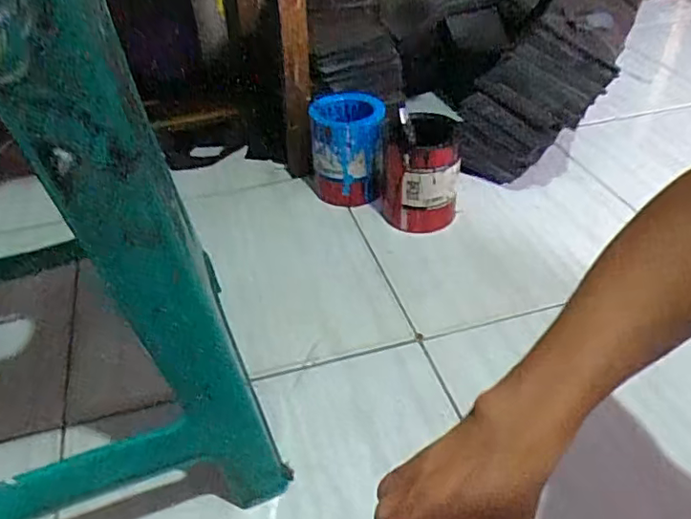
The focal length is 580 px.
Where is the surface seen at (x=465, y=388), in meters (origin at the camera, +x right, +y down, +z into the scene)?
(0.132, 0.142, 0.638)

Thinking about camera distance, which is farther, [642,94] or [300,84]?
[642,94]

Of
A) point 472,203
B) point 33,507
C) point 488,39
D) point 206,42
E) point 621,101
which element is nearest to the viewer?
point 33,507

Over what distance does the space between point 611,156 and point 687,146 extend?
0.175 metres

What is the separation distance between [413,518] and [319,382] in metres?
0.332

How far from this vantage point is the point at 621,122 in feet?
3.652

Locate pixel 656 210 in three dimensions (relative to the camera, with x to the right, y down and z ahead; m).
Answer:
(0.196, -0.031, 0.371)

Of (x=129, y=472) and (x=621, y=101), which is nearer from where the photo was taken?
(x=129, y=472)

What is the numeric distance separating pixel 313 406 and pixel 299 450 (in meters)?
0.054

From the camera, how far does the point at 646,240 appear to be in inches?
14.35

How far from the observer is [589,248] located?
789 millimetres

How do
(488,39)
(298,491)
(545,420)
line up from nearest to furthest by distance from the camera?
(545,420), (298,491), (488,39)

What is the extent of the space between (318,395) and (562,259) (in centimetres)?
38.7

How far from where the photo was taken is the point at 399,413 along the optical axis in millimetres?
612

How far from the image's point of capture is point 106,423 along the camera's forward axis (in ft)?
1.959

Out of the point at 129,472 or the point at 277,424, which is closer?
the point at 129,472

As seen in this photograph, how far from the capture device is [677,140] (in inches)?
46.08

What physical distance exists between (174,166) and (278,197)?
0.213 m

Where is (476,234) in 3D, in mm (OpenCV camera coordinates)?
(183, -35, 818)

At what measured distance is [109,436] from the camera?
0.586 m

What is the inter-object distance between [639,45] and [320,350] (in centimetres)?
98.3

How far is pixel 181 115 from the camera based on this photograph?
900mm

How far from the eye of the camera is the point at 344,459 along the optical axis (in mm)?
569
